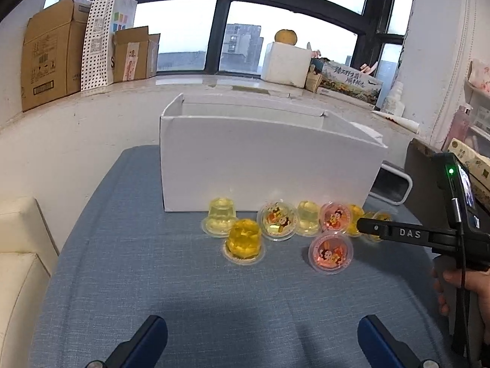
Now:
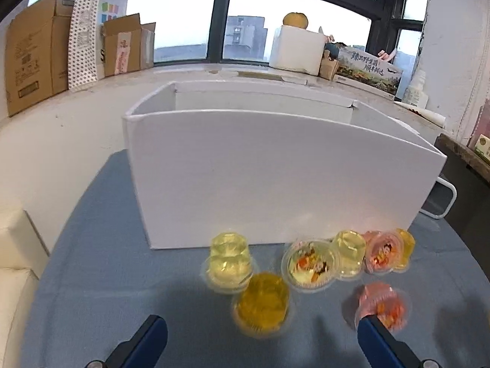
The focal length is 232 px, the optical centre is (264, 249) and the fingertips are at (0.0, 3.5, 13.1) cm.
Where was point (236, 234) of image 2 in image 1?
[227, 198]
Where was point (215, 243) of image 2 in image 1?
[212, 205]
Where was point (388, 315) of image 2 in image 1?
[334, 253]
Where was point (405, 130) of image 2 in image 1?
[362, 132]
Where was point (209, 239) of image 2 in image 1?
[207, 202]
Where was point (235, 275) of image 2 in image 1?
[225, 227]
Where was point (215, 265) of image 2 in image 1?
[211, 220]
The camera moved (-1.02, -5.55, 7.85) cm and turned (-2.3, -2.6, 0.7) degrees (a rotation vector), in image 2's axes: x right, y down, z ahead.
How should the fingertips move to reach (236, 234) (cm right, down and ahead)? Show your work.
In image 1: (227, 198)
Lens distortion: small
Corrected for the turn = (227, 198) rotated by (2.3, 2.6, -0.7) degrees = (237, 189)
Parallax in y = 189 - 234 = -45 px
Pixels from centre = 189 - 249 = -60 px
Depth = (focal length * move down - pixels from centre * move ahead) / parallax = (232 * (-5.55) - (-60) * 7.85) / (-45) = (-1287.6 - (-471)) / (-45) = -816.6 / (-45) = 18.1 cm
Right of the camera = (x - centre x) * depth / focal length = (236 - 264) * 18.1 / 232 = -2.2 cm
Down from the camera = (y - centre y) * depth / focal length = (234 - 249) * 18.1 / 232 = -1.2 cm
Offset = (right, down, depth) - fingertips = (-2.2, -1.2, 18.1) - (0.0, 3.5, 13.1) = (-2.2, -4.7, 5.0) cm
Between the fingers? no
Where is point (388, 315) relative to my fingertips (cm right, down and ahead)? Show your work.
In image 1: (334, 253)
Lens distortion: too large to triangulate
Estimated depth ~ 14.9 cm
Right of the camera ~ 9.2 cm
Down from the camera ~ 4.9 cm
Offset = (right, down, depth) - fingertips = (9.2, 4.9, 14.9) - (0.0, 3.5, 13.1) = (9.2, 1.4, 1.8) cm
Between the fingers? no
